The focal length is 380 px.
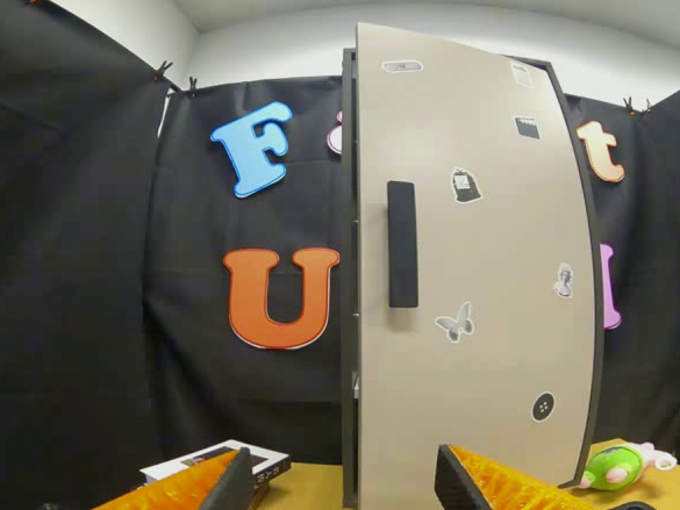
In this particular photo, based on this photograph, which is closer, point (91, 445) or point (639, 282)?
point (91, 445)

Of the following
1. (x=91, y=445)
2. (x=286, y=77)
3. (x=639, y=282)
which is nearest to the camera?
(x=91, y=445)

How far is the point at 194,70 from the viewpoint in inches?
64.03

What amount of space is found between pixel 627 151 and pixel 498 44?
826 mm

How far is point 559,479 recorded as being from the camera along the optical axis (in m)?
0.383

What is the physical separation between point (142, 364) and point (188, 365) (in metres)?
0.142

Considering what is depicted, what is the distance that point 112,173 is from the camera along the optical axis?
3.062 ft

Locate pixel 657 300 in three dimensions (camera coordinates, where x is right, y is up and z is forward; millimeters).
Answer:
(985, -130, 839)

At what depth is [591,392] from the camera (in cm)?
42.2

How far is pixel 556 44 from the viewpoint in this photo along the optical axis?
1.283 metres

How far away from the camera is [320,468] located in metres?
0.753

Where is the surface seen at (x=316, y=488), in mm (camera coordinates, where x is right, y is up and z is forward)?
(-56, -562, 648)

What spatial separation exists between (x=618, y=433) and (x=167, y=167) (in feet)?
5.660

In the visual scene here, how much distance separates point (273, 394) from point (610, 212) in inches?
46.12

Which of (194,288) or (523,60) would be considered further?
(194,288)

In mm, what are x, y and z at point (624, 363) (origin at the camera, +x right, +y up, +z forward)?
(846, -342, 822)

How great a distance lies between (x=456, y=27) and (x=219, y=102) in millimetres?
1170

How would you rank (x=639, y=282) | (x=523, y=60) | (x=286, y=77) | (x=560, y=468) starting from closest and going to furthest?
1. (x=560, y=468)
2. (x=523, y=60)
3. (x=639, y=282)
4. (x=286, y=77)

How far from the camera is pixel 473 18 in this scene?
1403 mm

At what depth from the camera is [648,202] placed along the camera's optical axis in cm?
91.3

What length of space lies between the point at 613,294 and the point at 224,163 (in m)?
1.284

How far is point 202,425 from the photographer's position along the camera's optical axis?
2.845 ft

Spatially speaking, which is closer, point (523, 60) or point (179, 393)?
point (523, 60)
